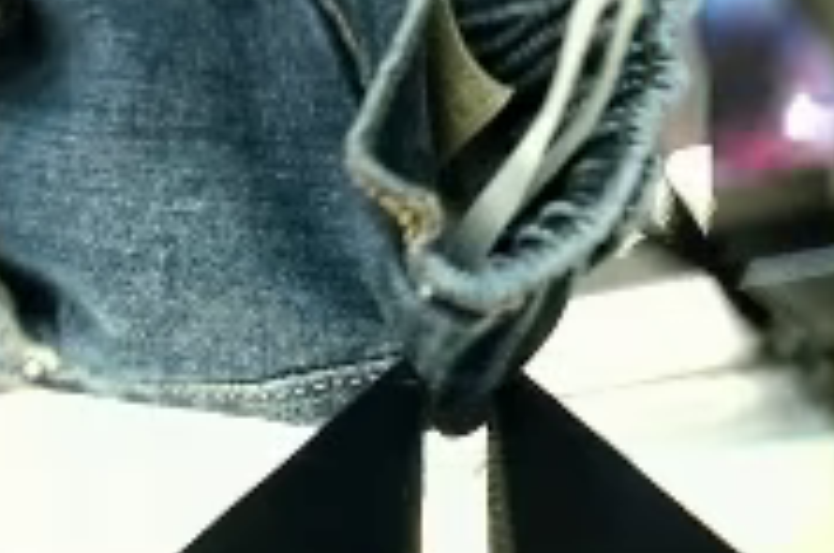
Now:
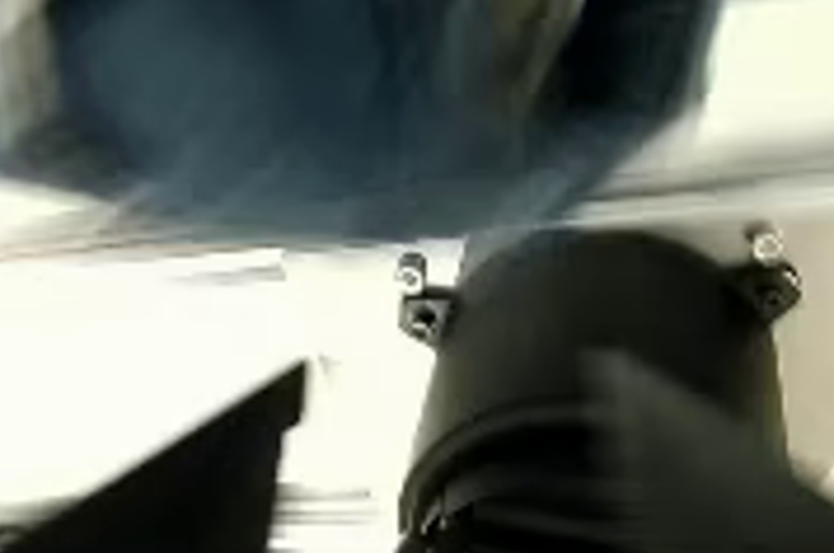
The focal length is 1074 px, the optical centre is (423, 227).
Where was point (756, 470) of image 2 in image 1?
on the gripper
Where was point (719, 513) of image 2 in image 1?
on the gripper
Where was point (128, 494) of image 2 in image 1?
on the gripper
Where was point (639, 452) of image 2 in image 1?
on the gripper
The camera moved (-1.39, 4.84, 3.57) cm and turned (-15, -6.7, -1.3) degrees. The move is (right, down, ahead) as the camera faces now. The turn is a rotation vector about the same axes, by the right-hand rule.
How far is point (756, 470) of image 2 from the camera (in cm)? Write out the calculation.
Same point in image 1: it moves with the camera, so can't triangulate
Depth ≈ 12.1 cm
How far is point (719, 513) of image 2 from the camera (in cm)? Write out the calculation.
Same point in image 1: it moves with the camera, so can't triangulate
Depth ≈ 11.1 cm
